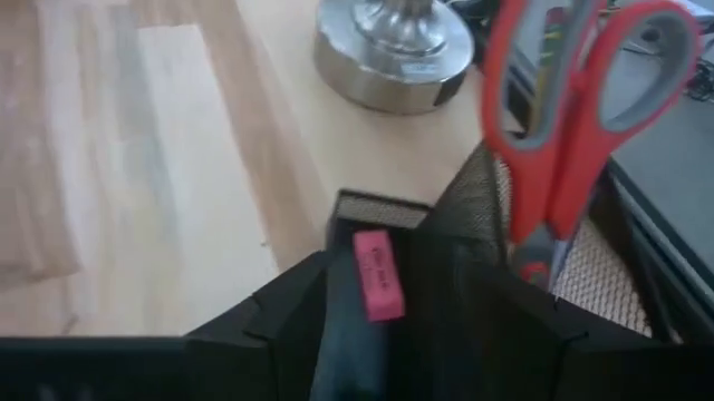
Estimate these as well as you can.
With the photo rotated by two full turns, is the red-handled scissors to the right or left of the pink eraser?
Right.
In image pixel coordinates, with x growing rightward, does the pink eraser have a smaller x value than the red-handled scissors?
Yes.
